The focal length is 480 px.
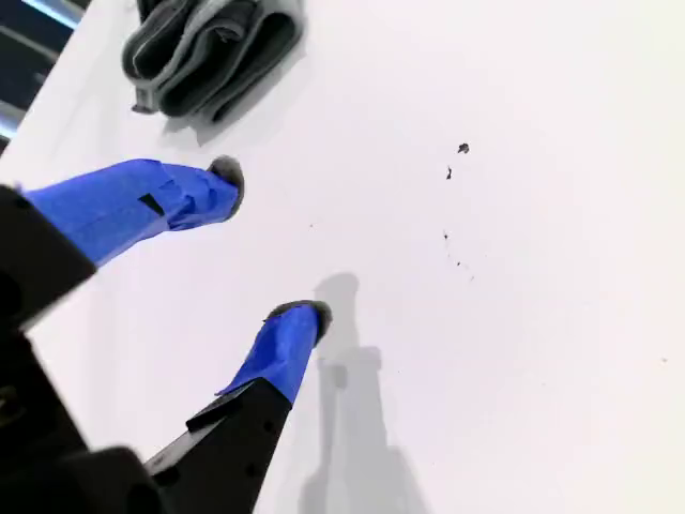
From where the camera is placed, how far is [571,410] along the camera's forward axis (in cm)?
11.7

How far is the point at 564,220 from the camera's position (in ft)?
0.43

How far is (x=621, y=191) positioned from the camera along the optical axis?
126 mm

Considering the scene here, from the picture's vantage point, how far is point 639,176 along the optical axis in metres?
0.12

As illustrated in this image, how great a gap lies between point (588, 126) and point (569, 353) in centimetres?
6.4

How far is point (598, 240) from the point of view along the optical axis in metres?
0.12

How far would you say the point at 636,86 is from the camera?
13.2cm

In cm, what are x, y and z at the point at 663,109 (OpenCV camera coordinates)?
(8.2, -3.8, 12.6)

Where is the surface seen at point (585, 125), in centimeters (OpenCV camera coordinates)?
(6.7, -3.7, 13.7)

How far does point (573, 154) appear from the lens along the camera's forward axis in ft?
0.45

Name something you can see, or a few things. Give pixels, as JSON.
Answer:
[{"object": "towel", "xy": [209, 48]}]

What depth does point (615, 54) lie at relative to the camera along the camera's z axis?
138 millimetres
